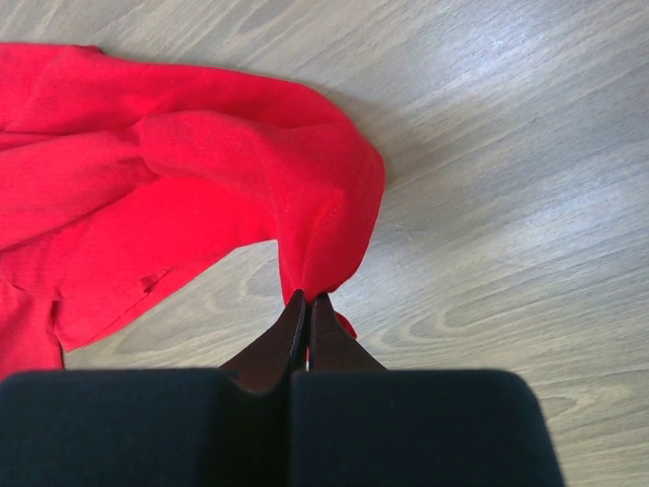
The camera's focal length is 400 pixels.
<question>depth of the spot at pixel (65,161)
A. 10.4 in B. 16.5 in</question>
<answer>A. 10.4 in</answer>
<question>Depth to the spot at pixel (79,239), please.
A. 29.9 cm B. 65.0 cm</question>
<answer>A. 29.9 cm</answer>
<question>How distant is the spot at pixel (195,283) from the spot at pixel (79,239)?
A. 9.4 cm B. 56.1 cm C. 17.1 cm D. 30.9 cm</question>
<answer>A. 9.4 cm</answer>
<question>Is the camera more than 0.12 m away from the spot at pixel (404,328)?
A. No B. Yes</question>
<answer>B. Yes</answer>
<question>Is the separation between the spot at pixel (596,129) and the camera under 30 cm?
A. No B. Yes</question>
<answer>B. Yes</answer>
